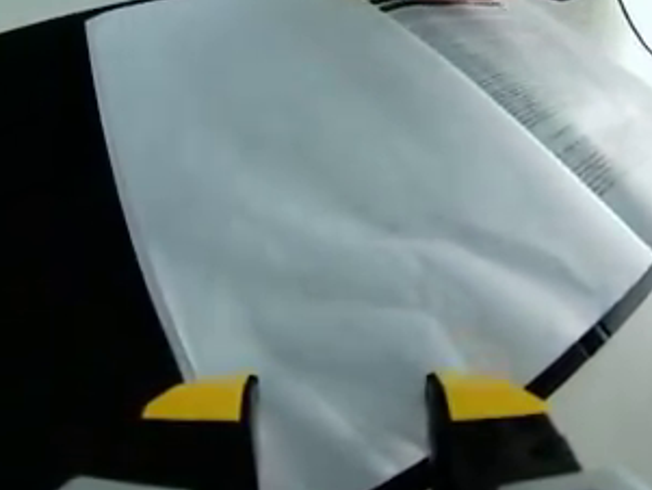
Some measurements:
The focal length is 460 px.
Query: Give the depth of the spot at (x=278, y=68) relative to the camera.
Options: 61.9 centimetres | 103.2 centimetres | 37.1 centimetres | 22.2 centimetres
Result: 22.2 centimetres
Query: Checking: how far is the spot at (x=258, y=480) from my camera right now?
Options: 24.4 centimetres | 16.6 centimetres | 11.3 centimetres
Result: 11.3 centimetres
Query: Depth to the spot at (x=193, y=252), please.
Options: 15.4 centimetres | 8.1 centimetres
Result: 15.4 centimetres
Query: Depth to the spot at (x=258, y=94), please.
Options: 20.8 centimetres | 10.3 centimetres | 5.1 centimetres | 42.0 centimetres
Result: 20.8 centimetres
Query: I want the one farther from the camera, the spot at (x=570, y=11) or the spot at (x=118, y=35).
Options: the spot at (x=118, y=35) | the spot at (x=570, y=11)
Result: the spot at (x=570, y=11)
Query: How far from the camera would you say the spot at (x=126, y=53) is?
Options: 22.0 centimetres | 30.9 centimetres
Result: 22.0 centimetres
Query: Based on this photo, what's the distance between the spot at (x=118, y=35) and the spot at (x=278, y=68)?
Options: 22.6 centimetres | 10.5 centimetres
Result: 10.5 centimetres
